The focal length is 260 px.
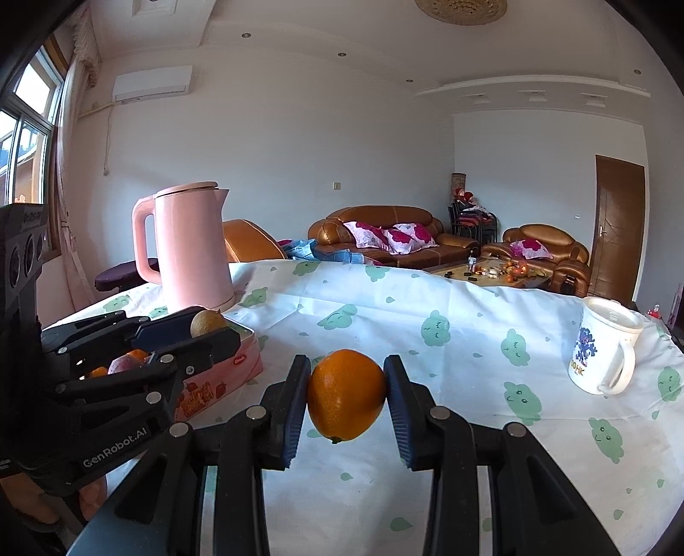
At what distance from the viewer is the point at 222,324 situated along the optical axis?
146 mm

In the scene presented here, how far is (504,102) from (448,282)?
4416 millimetres

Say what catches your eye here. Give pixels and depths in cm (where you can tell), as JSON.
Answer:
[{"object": "kettle", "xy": [189, 249], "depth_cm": 36.7}, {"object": "mug", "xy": [605, 347]}]

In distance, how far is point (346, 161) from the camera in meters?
2.887

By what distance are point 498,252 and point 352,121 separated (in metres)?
2.484

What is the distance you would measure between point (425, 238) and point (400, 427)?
3169 millimetres

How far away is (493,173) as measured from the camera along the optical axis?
138.63 inches

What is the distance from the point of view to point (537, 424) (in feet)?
0.578

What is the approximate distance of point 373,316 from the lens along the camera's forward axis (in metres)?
0.396

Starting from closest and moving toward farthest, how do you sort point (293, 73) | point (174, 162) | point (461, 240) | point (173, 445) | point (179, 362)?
1. point (173, 445)
2. point (179, 362)
3. point (174, 162)
4. point (293, 73)
5. point (461, 240)

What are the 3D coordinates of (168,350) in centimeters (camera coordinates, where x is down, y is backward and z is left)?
(2.8, -10.6, 8.7)

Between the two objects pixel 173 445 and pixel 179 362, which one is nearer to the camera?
pixel 173 445

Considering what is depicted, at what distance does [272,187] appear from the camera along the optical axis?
8.134ft

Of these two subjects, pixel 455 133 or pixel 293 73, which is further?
pixel 455 133

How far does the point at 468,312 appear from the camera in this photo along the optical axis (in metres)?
0.356

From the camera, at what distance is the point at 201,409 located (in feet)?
0.690

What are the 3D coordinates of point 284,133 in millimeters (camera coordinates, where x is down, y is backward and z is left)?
(-1706, -2353, 650)

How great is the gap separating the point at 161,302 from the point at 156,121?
2.387 metres
